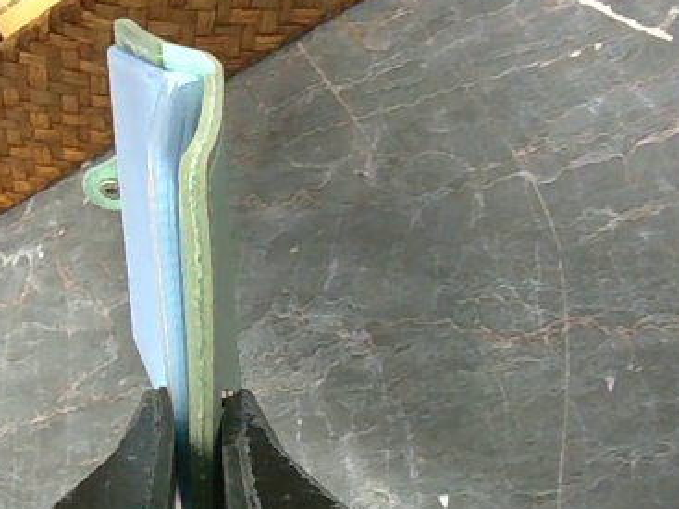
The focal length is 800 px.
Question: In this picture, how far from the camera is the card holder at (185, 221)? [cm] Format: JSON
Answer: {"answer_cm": 11.1}

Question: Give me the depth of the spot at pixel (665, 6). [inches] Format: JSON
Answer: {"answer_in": 10.8}

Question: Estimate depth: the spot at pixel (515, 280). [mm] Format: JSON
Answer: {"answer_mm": 259}

